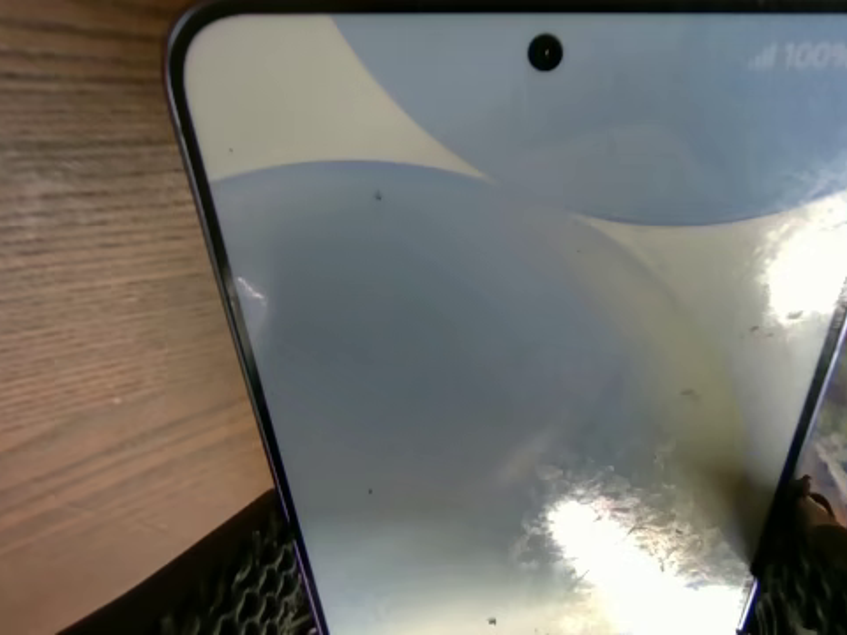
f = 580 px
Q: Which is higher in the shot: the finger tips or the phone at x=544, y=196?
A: the phone at x=544, y=196
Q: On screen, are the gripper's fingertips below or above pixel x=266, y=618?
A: above
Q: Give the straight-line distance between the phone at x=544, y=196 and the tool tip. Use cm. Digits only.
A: 5.7
